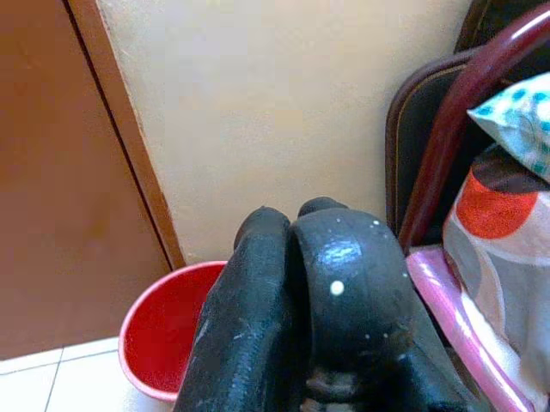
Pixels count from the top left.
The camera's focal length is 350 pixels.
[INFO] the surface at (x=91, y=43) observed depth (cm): 46.1
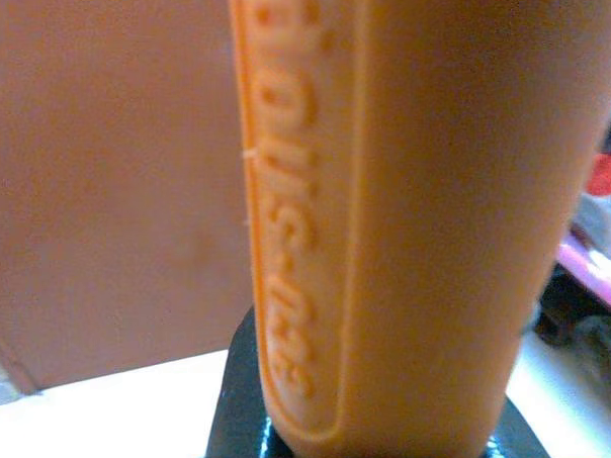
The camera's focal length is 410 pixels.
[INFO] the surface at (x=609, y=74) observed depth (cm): 4.2
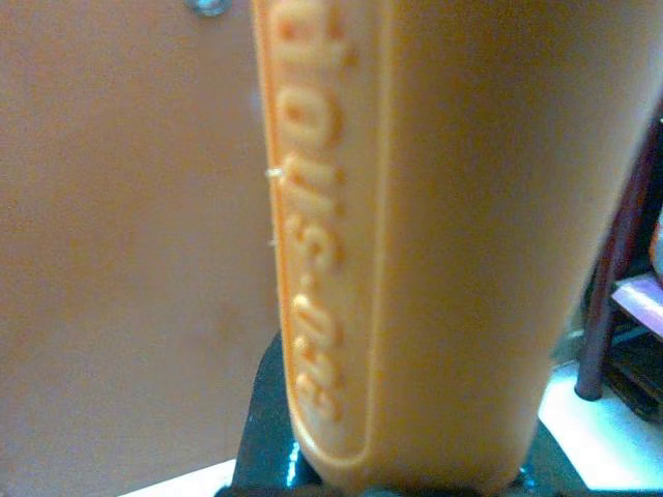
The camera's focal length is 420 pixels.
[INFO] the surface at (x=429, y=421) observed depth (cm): 6.5
